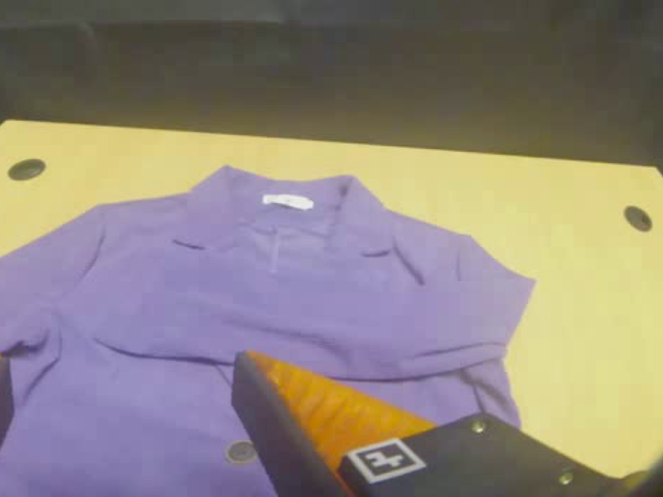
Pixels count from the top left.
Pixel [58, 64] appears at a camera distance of 0.55 m.
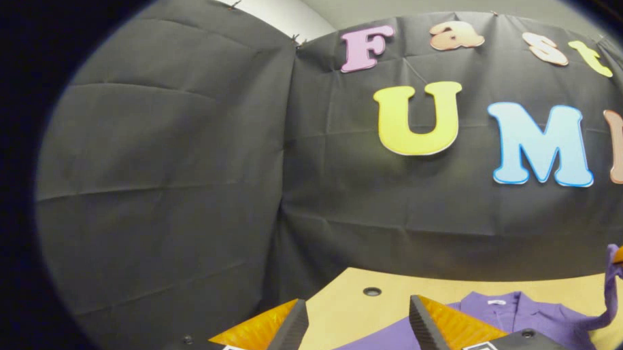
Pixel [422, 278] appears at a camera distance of 0.59 m.
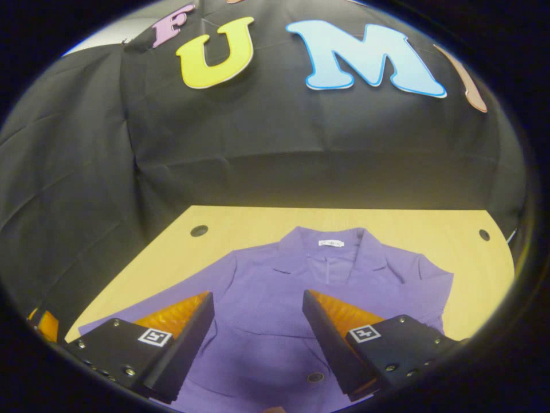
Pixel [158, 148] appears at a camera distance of 0.60 m.
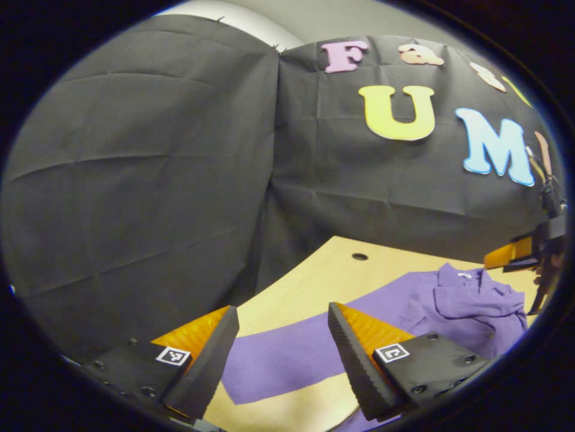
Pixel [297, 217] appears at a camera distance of 1.04 m.
